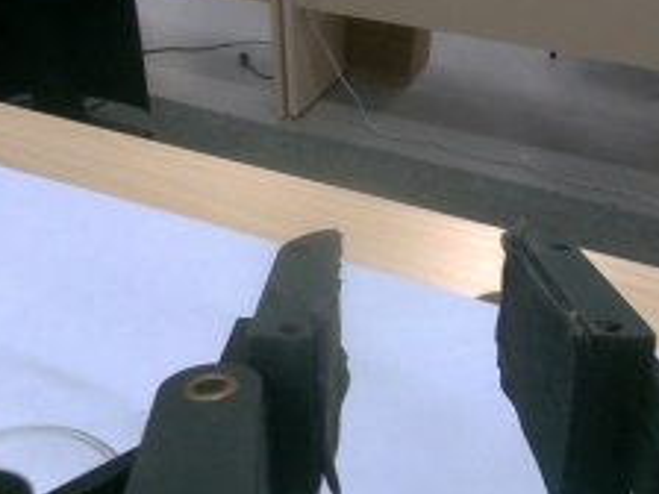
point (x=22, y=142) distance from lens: 51.9 centimetres.
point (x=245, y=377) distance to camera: 7.1 centimetres.
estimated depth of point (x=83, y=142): 51.9 centimetres.
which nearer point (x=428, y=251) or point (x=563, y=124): Point (x=428, y=251).
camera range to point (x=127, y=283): 36.0 centimetres.
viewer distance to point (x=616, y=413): 7.3 centimetres.
